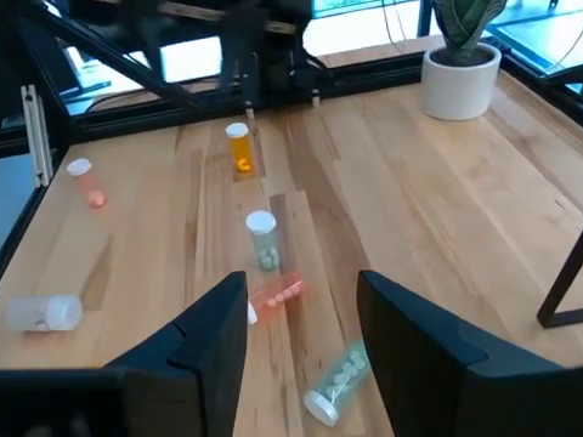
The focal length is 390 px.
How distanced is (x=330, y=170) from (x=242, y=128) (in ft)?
0.411

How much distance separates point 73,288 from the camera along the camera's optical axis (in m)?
0.404

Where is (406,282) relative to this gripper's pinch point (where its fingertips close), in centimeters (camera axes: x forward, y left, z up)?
(25.9, -10.1, -4.0)

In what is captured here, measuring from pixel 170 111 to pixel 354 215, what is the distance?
1.250 ft

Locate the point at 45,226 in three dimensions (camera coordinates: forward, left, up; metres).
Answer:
(0.485, 0.316, -0.010)

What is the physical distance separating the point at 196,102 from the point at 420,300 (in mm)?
615

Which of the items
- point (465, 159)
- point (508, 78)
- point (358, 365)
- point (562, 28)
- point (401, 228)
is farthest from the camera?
point (562, 28)

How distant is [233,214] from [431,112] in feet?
1.061

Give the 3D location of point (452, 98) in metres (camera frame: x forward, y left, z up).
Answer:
(0.541, -0.217, 0.162)

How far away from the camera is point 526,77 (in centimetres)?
60.4

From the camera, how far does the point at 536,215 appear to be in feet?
1.353

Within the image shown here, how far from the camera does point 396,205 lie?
446mm

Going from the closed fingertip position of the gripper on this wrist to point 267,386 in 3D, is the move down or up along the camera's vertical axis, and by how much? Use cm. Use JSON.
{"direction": "down", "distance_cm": 11.4}

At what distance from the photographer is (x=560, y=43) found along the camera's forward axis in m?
2.622

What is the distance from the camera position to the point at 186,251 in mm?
427

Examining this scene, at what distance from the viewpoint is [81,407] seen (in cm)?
3.4

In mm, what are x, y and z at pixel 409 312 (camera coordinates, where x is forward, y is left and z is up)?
(78, -23, -19)

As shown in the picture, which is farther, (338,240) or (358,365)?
(338,240)

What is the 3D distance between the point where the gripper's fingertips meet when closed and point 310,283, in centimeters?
27.4

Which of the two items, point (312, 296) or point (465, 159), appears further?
point (465, 159)

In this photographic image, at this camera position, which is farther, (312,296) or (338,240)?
(338,240)

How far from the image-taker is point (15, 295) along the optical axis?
0.403m

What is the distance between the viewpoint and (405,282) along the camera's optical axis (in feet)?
1.209

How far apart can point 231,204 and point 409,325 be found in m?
0.418

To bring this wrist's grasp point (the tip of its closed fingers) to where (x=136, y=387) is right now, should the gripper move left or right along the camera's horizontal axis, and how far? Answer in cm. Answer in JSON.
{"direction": "left", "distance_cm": 2.0}

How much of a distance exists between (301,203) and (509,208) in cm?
22.2

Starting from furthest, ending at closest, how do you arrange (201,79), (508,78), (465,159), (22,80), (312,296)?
(201,79), (508,78), (22,80), (465,159), (312,296)
